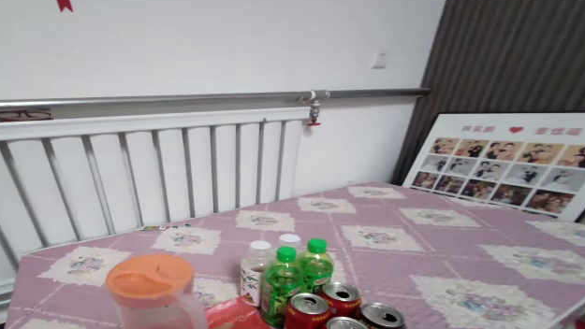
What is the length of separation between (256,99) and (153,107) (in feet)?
1.204

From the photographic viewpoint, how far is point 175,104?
3.090 feet

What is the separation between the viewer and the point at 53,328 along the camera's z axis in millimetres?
382

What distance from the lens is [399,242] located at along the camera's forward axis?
2.987ft

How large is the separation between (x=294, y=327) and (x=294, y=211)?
705mm

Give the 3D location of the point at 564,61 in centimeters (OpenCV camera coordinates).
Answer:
(85.1, -41.9, 141.4)

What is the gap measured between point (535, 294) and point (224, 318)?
636mm

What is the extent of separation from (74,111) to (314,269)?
80.5cm

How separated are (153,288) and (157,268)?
4.9cm

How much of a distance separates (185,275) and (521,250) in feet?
2.976

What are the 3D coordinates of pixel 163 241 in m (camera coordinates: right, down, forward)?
(-0.379, 0.299, 0.796)

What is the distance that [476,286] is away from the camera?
2.333 ft

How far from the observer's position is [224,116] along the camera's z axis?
981 millimetres

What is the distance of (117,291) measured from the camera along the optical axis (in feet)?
1.009

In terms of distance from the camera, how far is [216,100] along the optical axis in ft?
3.329

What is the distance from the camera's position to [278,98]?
3.816ft

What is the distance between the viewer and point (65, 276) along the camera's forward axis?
55.0 centimetres

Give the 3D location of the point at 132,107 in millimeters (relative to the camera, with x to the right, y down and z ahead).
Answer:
(-464, -230, 835)
